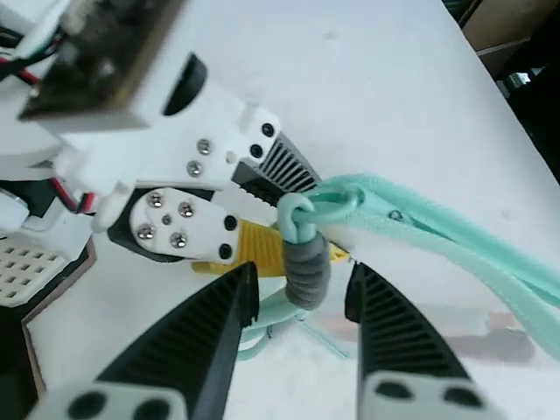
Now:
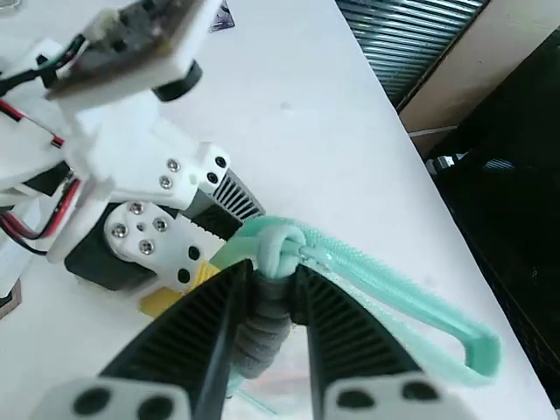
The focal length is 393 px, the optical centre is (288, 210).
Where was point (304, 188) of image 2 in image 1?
[361, 128]
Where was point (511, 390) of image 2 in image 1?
out of view
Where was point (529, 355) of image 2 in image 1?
out of view
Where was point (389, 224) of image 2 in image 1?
[458, 158]
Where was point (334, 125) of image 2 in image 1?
[389, 53]
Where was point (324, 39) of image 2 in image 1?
out of view
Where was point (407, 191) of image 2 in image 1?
[477, 119]
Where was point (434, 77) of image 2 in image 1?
out of view
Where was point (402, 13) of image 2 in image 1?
out of view
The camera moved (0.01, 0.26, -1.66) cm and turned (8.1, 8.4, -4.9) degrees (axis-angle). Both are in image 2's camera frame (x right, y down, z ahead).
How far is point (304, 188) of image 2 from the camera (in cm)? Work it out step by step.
In image 1: (361, 128)
Lens distortion: small
Without the rotation = (361, 128) rotated by (-8.1, -8.4, 4.9) degrees = (306, 189)
Shift in x = 306 - 304 = 2 px, too small to triangulate
Depth ≈ 44.6 cm
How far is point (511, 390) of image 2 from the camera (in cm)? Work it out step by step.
In image 1: out of view, so can't triangulate
Depth ≈ 45.7 cm
